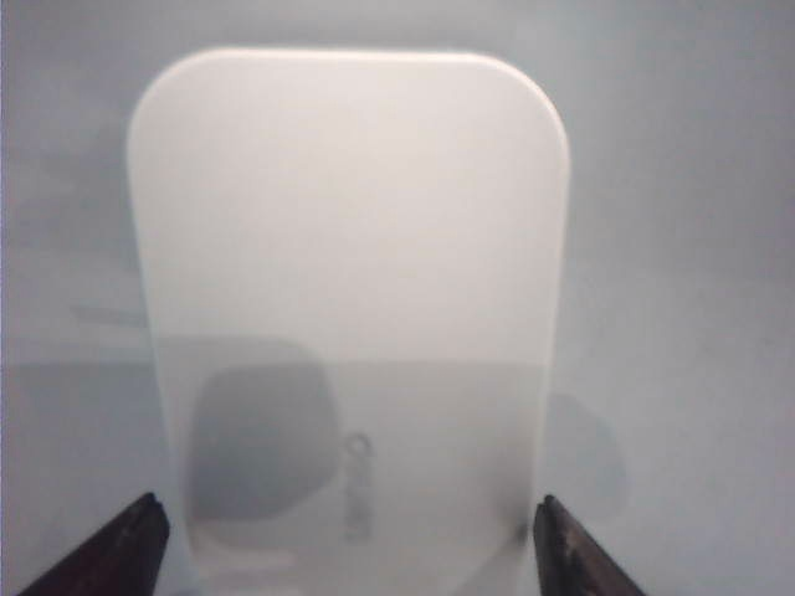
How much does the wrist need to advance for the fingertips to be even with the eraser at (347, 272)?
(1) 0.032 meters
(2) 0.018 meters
2
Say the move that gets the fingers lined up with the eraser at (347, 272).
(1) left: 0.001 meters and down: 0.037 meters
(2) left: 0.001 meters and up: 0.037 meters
2
